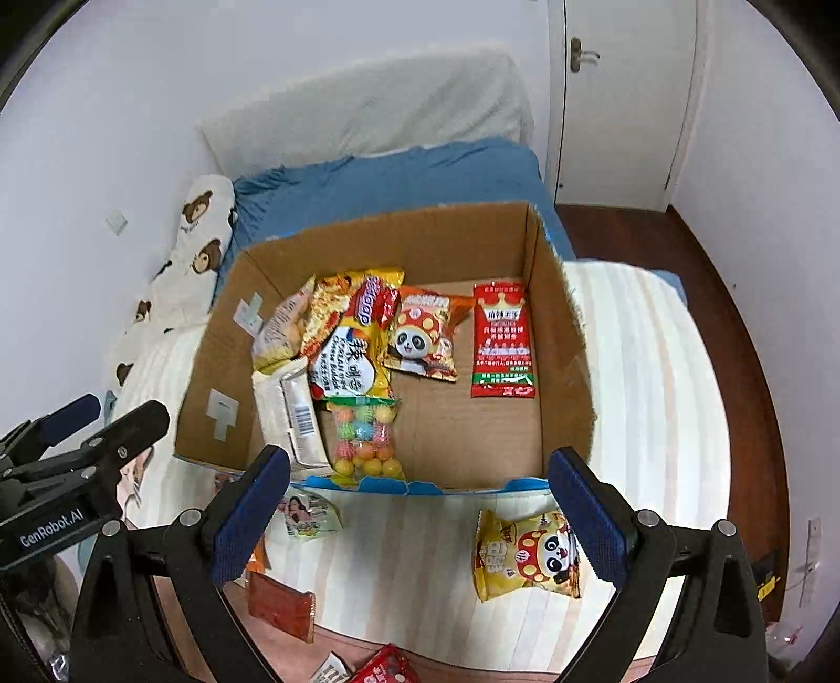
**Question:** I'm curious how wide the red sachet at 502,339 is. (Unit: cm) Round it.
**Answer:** 6 centimetres

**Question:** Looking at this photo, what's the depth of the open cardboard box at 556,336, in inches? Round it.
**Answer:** 10 inches

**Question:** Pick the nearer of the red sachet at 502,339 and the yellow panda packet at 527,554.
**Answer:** the yellow panda packet

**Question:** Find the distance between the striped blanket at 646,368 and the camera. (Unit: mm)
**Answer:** 279 millimetres

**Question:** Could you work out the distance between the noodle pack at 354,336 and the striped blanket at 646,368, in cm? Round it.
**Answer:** 31 centimetres

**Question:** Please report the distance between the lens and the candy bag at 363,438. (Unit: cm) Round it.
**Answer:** 29 centimetres

